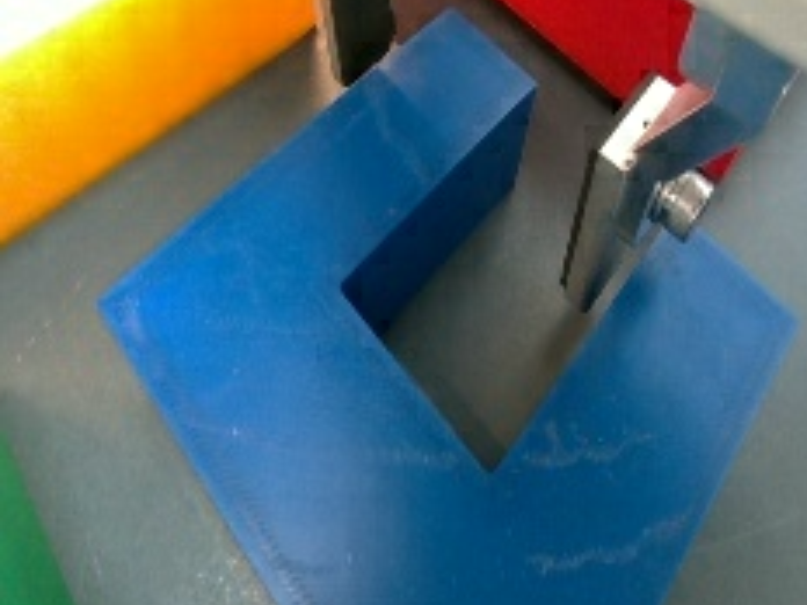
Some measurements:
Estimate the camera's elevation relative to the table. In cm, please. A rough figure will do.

12

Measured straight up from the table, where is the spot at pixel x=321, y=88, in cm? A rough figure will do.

0

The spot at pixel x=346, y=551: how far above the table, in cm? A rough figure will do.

3

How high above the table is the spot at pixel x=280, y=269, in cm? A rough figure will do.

3

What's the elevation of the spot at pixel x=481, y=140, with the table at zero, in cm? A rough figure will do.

3

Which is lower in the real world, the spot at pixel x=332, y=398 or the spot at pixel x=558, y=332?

spot at pixel x=558, y=332

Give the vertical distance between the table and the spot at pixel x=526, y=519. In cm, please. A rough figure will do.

3

